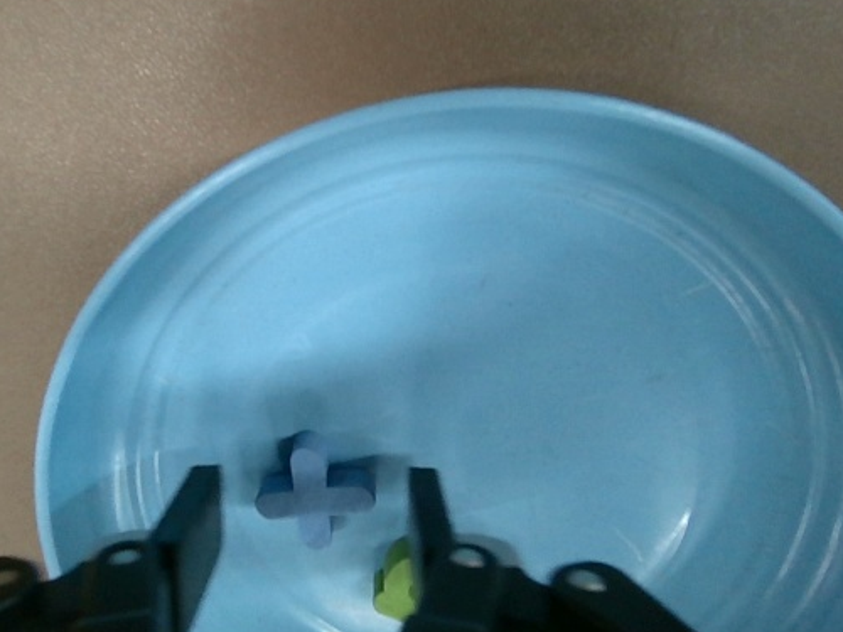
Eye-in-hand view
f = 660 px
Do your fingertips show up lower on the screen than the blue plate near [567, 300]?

yes

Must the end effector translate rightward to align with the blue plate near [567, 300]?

yes

